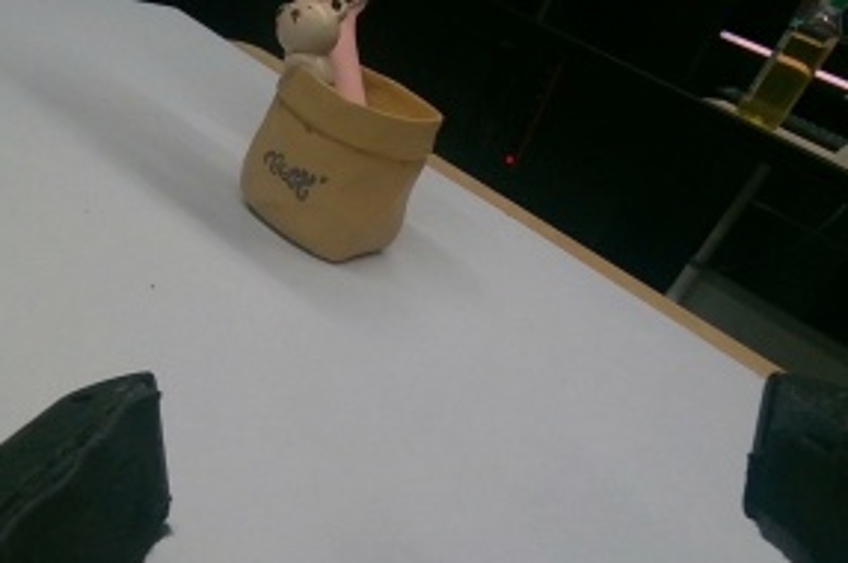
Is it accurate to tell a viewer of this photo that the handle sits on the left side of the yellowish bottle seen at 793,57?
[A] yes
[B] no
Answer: A
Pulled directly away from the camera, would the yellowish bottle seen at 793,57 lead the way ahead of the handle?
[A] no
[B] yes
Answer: B
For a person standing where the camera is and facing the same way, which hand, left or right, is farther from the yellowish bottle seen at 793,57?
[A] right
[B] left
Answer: B
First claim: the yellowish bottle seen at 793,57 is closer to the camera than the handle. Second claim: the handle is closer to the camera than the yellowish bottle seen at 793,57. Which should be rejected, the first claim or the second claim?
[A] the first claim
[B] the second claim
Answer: A
